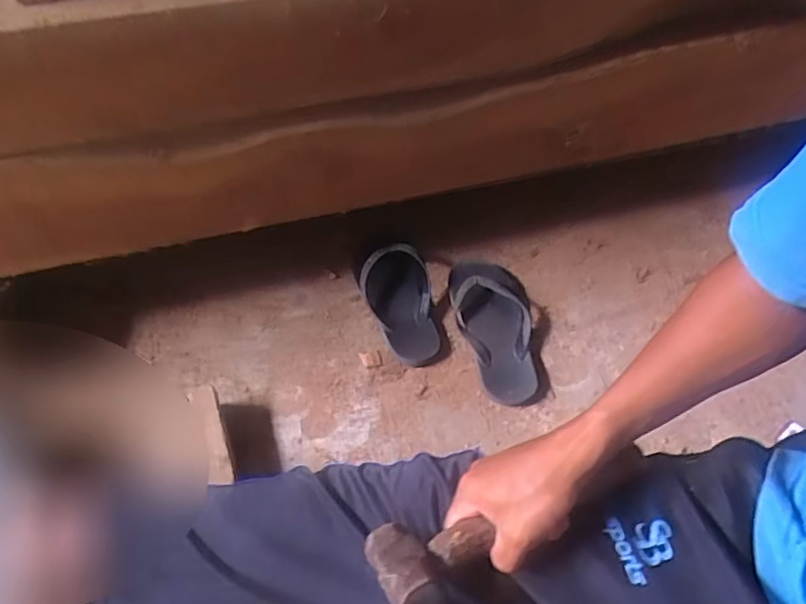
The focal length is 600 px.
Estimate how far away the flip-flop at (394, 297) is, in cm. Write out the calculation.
Edge pixels: (382, 247), (421, 366)
Real size ≈ 18.3 cm
Apparent size = sqrt((421 - 382)^2 + (366 - 247)^2) = 125 px
Distance from the camera = focal length * real size / apparent size = 600 * 18.3 / 125 = 87.8 cm
